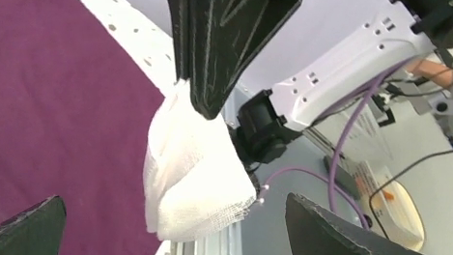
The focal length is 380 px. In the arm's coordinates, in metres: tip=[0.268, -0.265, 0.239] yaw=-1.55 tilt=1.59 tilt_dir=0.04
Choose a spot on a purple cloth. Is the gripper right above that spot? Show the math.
Purple cloth: at (14, 105)
Where the gripper would land: (175, 199)
Gap right in the picture ≈ -0.043 m
Gap up in the picture ≈ 0.216 m
Picture right, in the arm's axes = (cos(yaw), sin(yaw)) = (cos(-1.55), sin(-1.55)) = (0.021, -1.000)
Picture up, in the arm's axes = (-sin(yaw), cos(yaw)) = (1.000, 0.021)
Move = gap right * picture right + gap up * picture up = -0.043 * (0.021, -1.000) + 0.216 * (1.000, 0.021) = (0.215, 0.048) m
Goal = tip + move = (0.268, -0.265) + (0.215, 0.048) = (0.483, -0.217) m
Distance to move = sqrt(0.215^2 + 0.048^2) = 0.220 m
Lined up (within 0.02 m)? 0.220 >= 0.02, so no
